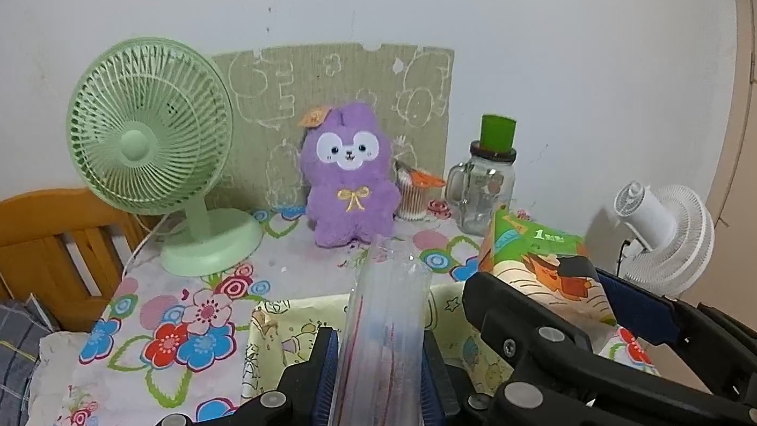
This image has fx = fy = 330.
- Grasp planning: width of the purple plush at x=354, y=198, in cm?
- Approx. 12.1 cm
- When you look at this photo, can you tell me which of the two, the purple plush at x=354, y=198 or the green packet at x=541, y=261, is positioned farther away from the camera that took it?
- The purple plush
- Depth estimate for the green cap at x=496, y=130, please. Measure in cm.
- Approx. 43.2 cm
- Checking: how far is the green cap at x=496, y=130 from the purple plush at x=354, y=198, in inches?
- Approx. 9.1 in
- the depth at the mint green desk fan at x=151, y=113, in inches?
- Approx. 10.3 in
